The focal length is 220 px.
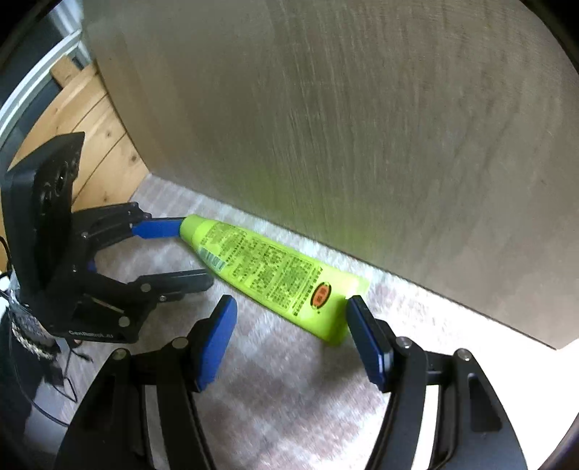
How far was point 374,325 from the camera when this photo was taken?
0.088 metres

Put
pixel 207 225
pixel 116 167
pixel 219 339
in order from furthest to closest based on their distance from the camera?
pixel 116 167 > pixel 207 225 > pixel 219 339

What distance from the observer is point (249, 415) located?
122mm

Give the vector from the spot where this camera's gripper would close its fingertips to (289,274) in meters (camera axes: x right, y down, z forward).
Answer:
(0.000, -0.014, 0.019)

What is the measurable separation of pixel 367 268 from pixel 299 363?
80mm

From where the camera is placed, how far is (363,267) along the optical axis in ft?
0.489

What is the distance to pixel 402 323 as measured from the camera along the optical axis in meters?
0.122

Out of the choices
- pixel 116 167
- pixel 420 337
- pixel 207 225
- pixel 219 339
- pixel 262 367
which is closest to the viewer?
pixel 219 339

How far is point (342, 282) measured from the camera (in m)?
0.137

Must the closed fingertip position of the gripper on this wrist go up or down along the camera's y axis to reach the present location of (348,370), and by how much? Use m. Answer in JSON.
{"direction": "down", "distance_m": 0.046}

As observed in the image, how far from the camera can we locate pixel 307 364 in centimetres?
13.1

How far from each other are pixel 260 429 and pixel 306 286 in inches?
4.45

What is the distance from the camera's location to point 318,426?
106mm

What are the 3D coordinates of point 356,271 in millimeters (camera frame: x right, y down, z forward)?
(47, 22, 150)

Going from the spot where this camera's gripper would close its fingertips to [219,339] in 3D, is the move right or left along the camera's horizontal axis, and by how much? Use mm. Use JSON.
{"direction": "left", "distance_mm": 33}

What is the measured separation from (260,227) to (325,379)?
13.3 cm

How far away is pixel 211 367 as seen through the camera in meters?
0.075

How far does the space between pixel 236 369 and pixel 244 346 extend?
2.0 cm

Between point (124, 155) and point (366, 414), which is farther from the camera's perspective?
point (124, 155)

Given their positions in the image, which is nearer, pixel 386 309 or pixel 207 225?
pixel 386 309

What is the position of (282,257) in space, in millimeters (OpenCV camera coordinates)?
(-4, 12, 155)

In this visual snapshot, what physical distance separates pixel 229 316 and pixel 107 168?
1.167ft

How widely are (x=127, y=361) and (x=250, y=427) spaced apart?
0.113m

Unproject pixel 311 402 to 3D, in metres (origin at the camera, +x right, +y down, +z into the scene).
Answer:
(0.015, 0.106, 0.116)

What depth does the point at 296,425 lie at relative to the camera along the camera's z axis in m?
0.110

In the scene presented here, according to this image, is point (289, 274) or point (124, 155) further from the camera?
point (124, 155)

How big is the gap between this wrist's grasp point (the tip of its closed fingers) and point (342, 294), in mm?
33
